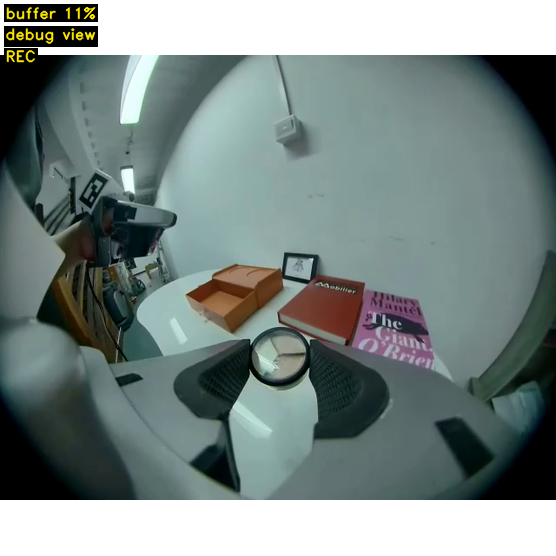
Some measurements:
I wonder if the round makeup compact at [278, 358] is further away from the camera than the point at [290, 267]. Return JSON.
{"estimate": false}
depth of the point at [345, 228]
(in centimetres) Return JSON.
{"estimate_cm": 38.2}
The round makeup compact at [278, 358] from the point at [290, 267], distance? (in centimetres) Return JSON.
{"estimate_cm": 46.0}
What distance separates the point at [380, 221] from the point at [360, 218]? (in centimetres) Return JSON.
{"estimate_cm": 6.1}
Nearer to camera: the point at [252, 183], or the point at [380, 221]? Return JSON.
{"estimate": "point at [380, 221]"}
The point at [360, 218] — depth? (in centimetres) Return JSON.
{"estimate_cm": 34.3}
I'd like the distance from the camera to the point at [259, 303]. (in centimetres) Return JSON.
{"estimate_cm": 37.9}
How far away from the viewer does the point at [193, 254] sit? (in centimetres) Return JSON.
{"estimate_cm": 132.0}
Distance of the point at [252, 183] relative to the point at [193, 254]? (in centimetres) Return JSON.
{"estimate_cm": 115.8}
